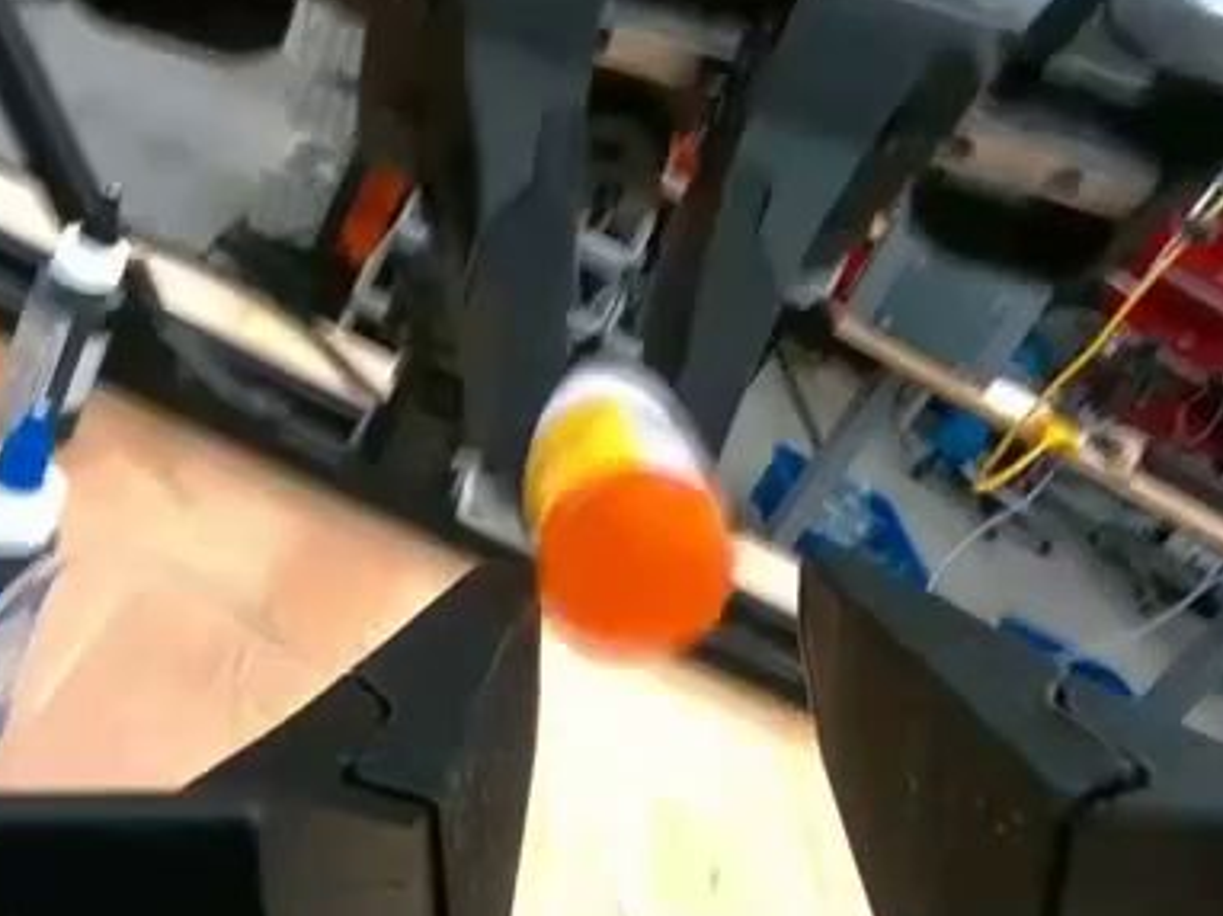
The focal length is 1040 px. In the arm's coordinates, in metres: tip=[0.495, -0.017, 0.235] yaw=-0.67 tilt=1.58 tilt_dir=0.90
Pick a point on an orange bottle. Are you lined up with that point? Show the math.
Orange bottle: pixel (619, 482)
Spot straight below the gripper: below the picture
Gap right in the picture ≈ -0.014 m
Gap up in the picture ≈ -0.014 m (measured in the arm's xy plane; from this camera angle, the point appears above the landing spot)
Picture right, in the arm's axes = (cos(yaw), sin(yaw)) = (cos(-0.67), sin(-0.67)) = (0.784, -0.621)
Picture up, in the arm's axes = (-sin(yaw), cos(yaw)) = (0.621, 0.784)
Move = gap right × picture right + gap up × picture up = -0.014 × (0.784, -0.621) + (-0.014) × (0.621, 0.784) = (-0.020, -0.002) m
New position = tip + move = (0.495, -0.017) + (-0.020, -0.002) = (0.475, -0.019) m
Length of the move = √((-0.020)² + (-0.002)²) = 0.02010 m
Lined up (within 0.02 m)? 0.02010 ≥ 0.02, so no
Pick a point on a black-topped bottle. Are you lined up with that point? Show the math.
Black-topped bottle: pixel (72, 299)
Spot straight below the gripper: below the picture
Gap right in the picture ≈ -0.167 m
Gap up in the picture ≈ 0.313 m
Picture right, in the arm's axes = (cos(yaw), sin(yaw)) = (cos(-0.67), sin(-0.67)) = (0.784, -0.621)
Picture up, in the arm's axes = (-sin(yaw), cos(yaw)) = (0.621, 0.784)
Move = gap right × picture right + gap up × picture up = -0.167 × (0.784, -0.621) + 0.313 × (0.621, 0.784) = (0.063, 0.349) m
New position = tip + move = (0.495, -0.017) + (0.063, 0.349) = (0.558, 0.332) m
Length of the move = √(0.063² + 0.349²) = 0.355 m
Lined up (within 0.02 m)? 0.355 ≥ 0.02, so no
